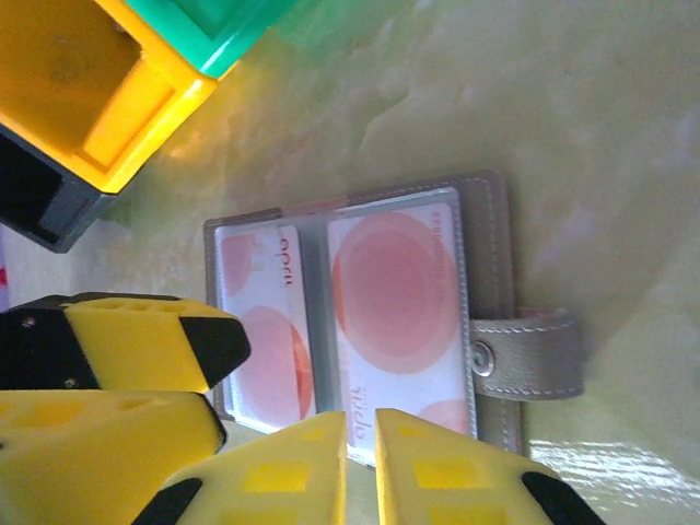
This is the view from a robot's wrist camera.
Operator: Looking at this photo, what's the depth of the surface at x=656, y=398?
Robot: Somewhere near 102 mm.
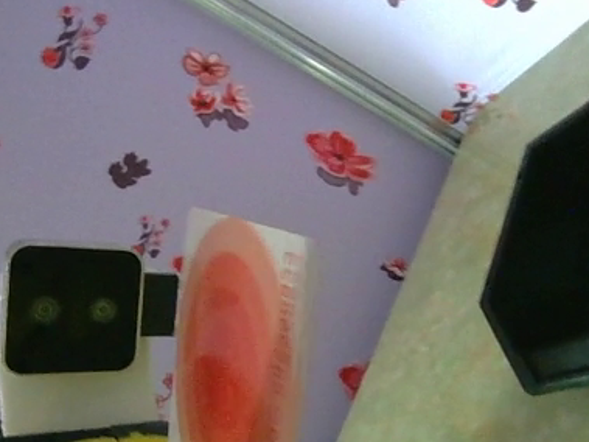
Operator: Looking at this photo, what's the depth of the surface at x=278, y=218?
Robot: Somewhere near 876 mm.
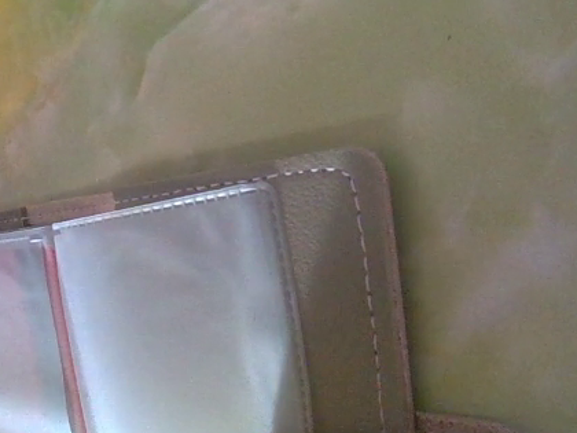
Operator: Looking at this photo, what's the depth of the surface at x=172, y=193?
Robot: Somewhere near 102 mm.
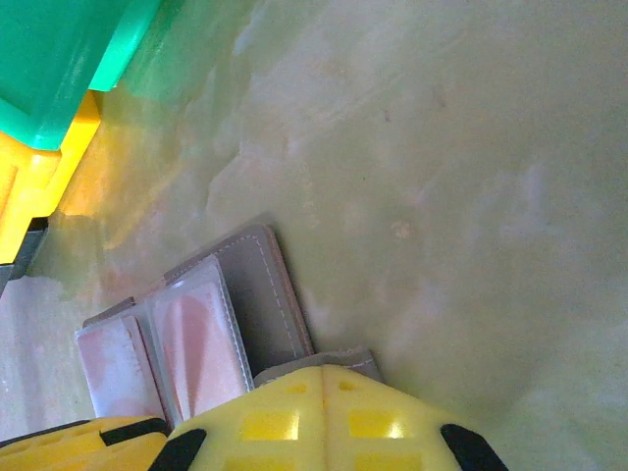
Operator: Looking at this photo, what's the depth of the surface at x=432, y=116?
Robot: Somewhere near 74 mm.
